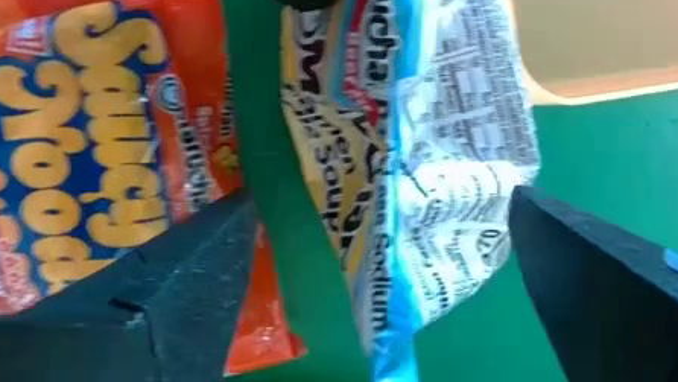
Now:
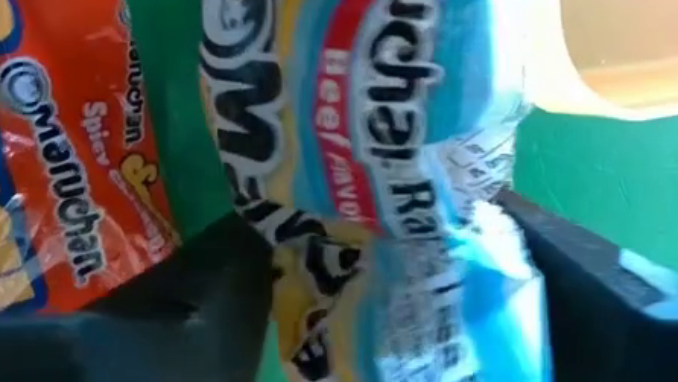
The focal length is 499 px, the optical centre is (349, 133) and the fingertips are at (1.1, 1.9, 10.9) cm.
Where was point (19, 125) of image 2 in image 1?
[167, 118]
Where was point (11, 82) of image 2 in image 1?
[164, 90]
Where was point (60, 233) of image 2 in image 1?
[187, 193]
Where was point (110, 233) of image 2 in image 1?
[215, 196]
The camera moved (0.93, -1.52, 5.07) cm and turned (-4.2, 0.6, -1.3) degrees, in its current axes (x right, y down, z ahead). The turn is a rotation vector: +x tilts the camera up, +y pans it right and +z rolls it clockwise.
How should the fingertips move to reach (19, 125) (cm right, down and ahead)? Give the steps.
Match in image 1: (167, 118)
Lens distortion: small
With the camera's turn undone = (167, 118) rotated by (4.2, -0.6, 1.3) degrees = (161, 77)
Shift in x = 161 - 19 = 142 px
Pixels from centre = 161 - 349 = -188 px
Depth = (focal length * move right - pixels from centre * move ahead) / shift = (499 * 0.93 - (-188) * 5.07) / 142 = (464.07 - (-953.16)) / 142 = 1417.23 / 142 = 10.0 cm
Right of the camera = (x - centre x) * depth / focal length = (19 - 349) * 10.0 / 499 = -6.6 cm
Down from the camera = (y - centre y) * depth / focal length = (125 - 133) * 10.0 / 499 = -0.2 cm
From the fingertips = (right, down, depth) - fingertips = (-6.6, -0.2, 10.0) - (1.1, 1.9, 10.9) = (-7.7, -2.1, -0.9) cm
Between the fingers? no
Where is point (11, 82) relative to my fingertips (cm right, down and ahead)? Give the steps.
Match in image 1: (164, 90)
Lens distortion: small
With the camera's turn undone = (164, 90) rotated by (4.2, -0.6, 1.3) degrees = (158, 48)
Shift in x = 158 - 11 = 147 px
Pixels from centre = 158 - 349 = -191 px
Depth = (focal length * move right - pixels from centre * move ahead) / shift = (499 * 0.93 - (-191) * 5.07) / 147 = (464.07 - (-968.37)) / 147 = 1432.44 / 147 = 9.7 cm
Right of the camera = (x - centre x) * depth / focal length = (11 - 349) * 9.7 / 499 = -6.6 cm
Down from the camera = (y - centre y) * depth / focal length = (82 - 133) * 9.7 / 499 = -1.0 cm
From the fingertips = (right, down, depth) - fingertips = (-6.6, -1.0, 9.7) - (1.1, 1.9, 10.9) = (-7.7, -2.9, -1.2) cm
Between the fingers? no
